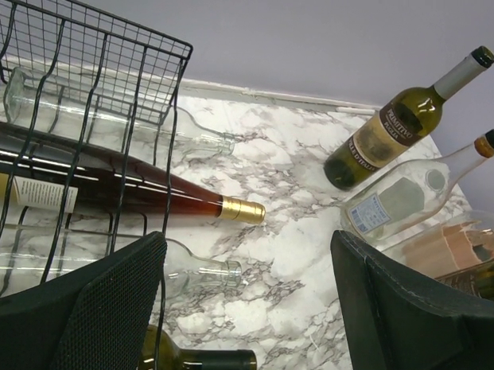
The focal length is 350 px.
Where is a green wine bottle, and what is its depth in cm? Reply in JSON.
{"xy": [407, 118], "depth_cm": 48.1}
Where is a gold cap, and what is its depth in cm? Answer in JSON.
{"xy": [245, 211], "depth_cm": 43.8}
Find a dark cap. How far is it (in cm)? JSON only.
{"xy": [482, 53], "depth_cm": 41.3}
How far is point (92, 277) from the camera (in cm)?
9.0
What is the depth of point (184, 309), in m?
0.390
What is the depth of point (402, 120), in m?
0.485
